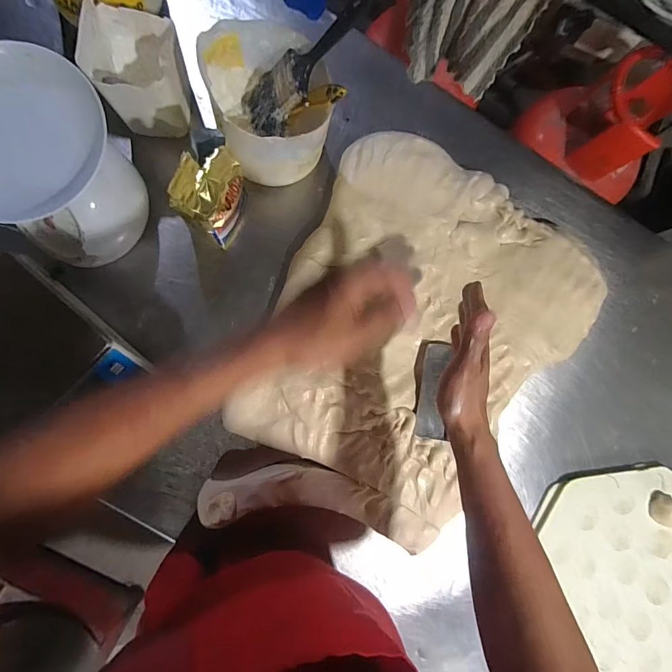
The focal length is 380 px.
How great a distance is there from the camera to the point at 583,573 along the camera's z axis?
2.026 feet

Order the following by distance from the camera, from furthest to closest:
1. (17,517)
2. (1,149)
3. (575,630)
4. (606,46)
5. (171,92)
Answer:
1. (606,46)
2. (171,92)
3. (1,149)
4. (575,630)
5. (17,517)

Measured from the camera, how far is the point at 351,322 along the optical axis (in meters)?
0.32

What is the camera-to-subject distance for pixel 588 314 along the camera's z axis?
61.8cm

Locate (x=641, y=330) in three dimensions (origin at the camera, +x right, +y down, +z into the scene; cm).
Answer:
(54.4, -1.0, 67.0)

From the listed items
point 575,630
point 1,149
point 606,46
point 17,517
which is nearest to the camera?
point 17,517

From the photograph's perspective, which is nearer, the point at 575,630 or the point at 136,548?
the point at 575,630

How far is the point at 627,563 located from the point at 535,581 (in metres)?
0.45

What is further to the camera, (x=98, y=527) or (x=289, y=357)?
(x=98, y=527)

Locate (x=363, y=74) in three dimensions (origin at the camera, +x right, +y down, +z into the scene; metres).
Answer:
(0.047, -0.445, 0.641)

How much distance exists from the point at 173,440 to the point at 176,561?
0.575 ft

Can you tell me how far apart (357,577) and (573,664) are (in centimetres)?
33.2

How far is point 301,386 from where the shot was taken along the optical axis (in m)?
0.57

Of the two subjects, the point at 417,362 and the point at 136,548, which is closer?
the point at 417,362

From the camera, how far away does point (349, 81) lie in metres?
0.64

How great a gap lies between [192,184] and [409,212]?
0.32m

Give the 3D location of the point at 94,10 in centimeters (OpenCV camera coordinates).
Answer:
(-31.6, -42.5, 49.2)

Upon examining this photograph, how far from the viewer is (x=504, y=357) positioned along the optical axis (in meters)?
0.60

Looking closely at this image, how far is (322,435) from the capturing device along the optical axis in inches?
22.16

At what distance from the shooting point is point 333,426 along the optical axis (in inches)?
22.24

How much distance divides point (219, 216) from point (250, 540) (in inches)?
19.09

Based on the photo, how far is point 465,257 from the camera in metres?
0.60

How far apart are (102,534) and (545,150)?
5.679 ft
